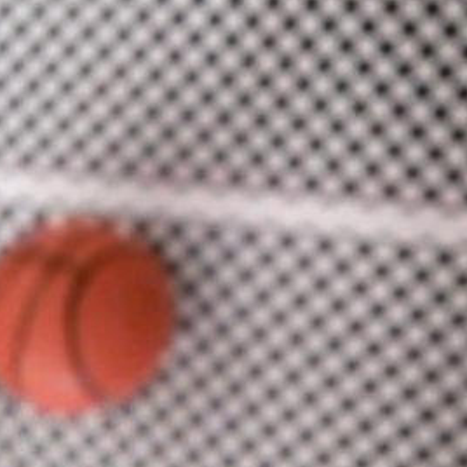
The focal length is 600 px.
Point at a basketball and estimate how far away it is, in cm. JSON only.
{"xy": [75, 314], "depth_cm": 15.9}
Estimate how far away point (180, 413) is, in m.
0.216
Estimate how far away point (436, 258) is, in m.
0.200
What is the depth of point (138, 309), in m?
0.169
